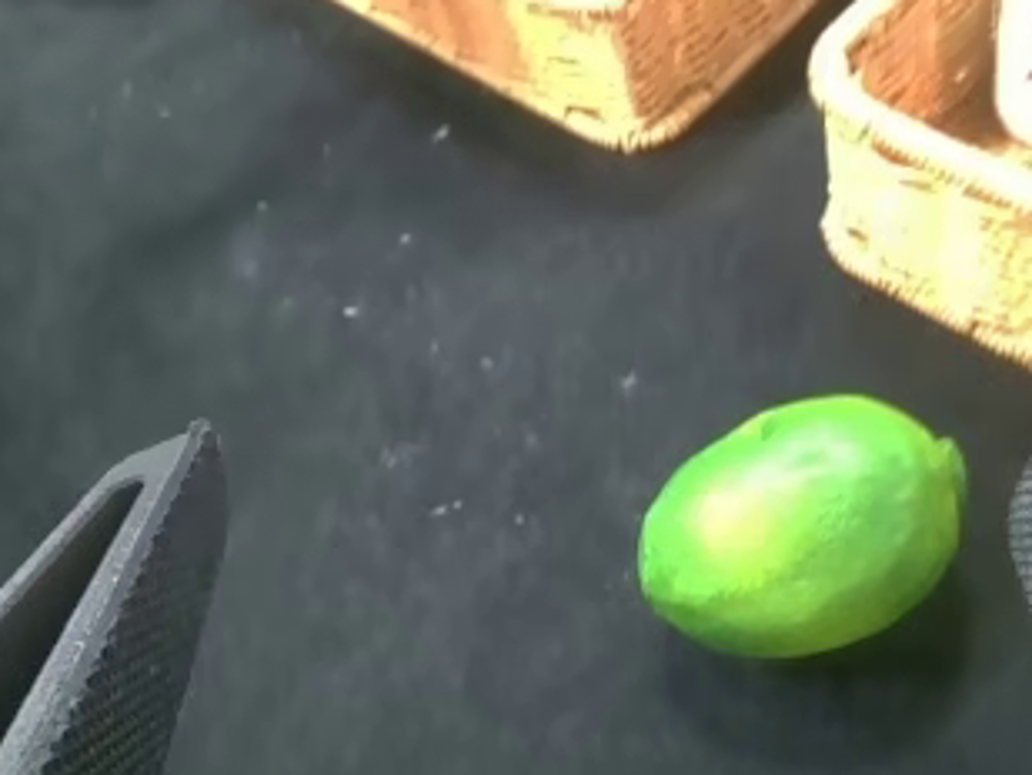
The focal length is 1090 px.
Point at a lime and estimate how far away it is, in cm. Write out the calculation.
Pixel: (803, 526)
Endpoints: (639, 584), (965, 475)
Apparent span = sqrt((965 - 639)**2 + (584 - 475)**2) = 344 px
Physical span ~ 8.5 cm
Depth = focal length * physical span / apparent span = 1090 * 8.5 / 344 = 26.9 cm
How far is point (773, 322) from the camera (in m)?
0.35
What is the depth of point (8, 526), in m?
0.41
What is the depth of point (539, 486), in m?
0.35
